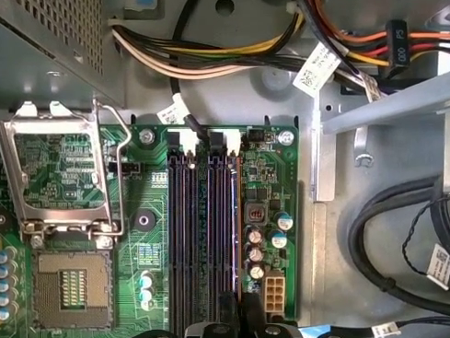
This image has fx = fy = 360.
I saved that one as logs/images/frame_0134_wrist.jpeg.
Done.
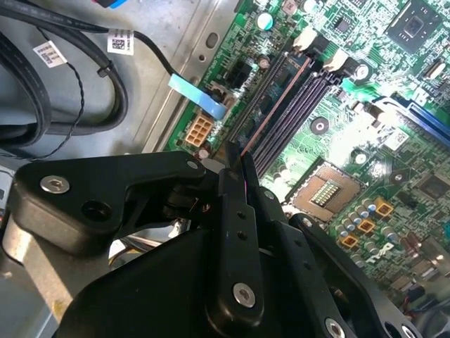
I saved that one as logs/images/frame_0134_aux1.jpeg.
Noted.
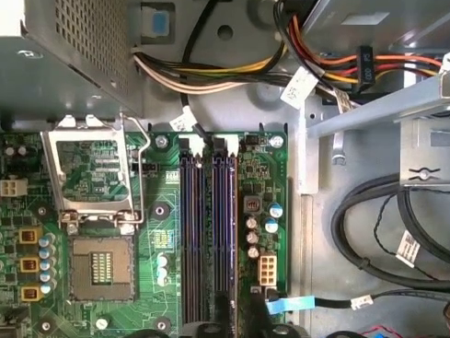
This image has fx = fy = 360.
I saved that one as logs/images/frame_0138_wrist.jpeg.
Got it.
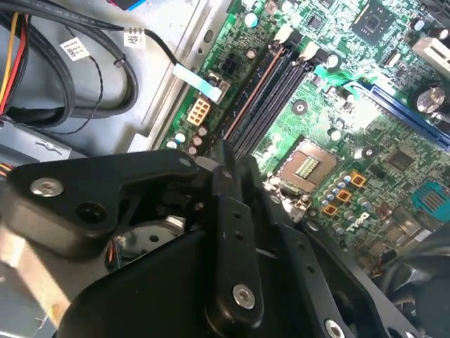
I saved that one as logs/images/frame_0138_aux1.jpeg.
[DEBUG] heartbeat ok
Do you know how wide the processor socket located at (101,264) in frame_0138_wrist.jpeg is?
The processor socket located at (101,264) in frame_0138_wrist.jpeg measures 40mm across.
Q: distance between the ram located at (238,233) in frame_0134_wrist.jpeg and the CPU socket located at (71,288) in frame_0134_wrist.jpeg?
The actual distance between the ram located at (238,233) in frame_0134_wrist.jpeg and the CPU socket located at (71,288) in frame_0134_wrist.jpeg is close to 94mm.
